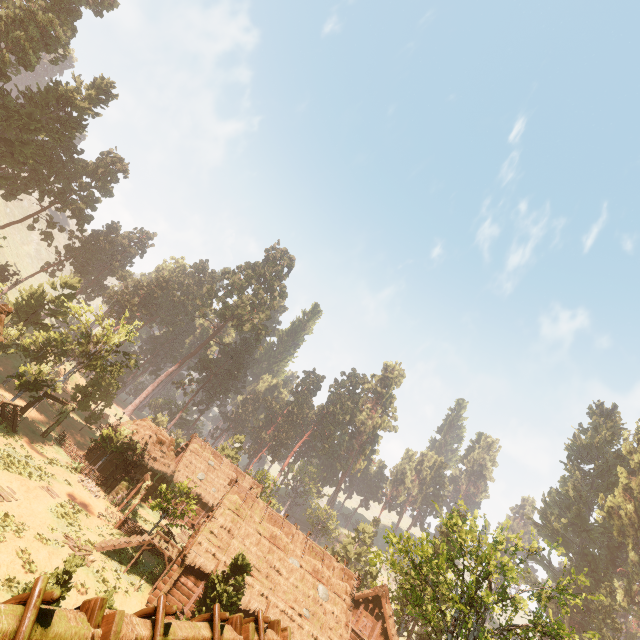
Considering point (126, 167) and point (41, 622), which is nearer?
point (41, 622)

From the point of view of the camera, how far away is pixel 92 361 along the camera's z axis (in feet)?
126

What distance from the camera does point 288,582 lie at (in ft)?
72.7

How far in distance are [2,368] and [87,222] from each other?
93.1ft

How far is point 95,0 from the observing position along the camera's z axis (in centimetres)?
4653

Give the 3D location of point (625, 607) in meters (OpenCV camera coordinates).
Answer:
(55.88, 52.59, 58.53)

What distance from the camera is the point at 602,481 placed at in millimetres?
72500

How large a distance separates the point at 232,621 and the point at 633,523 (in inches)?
3343

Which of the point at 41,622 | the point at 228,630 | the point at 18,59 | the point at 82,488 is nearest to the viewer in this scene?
the point at 41,622

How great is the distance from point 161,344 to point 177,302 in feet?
36.2

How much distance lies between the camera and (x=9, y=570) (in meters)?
15.1

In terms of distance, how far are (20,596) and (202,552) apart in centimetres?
2046

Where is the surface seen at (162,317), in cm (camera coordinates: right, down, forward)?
(-3611, -57, 7338)

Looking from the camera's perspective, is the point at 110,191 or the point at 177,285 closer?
the point at 110,191

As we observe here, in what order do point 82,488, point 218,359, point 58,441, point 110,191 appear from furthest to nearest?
point 218,359, point 110,191, point 58,441, point 82,488

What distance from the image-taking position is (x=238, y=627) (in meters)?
7.21

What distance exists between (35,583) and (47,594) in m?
0.21

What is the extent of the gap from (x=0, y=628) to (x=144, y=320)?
279 feet

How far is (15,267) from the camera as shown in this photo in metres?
79.1

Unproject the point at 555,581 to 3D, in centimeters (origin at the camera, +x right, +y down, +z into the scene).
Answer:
(5244, 5822, 7125)

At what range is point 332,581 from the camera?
23.9 meters

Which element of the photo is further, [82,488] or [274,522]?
[82,488]

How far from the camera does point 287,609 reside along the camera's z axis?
814 inches
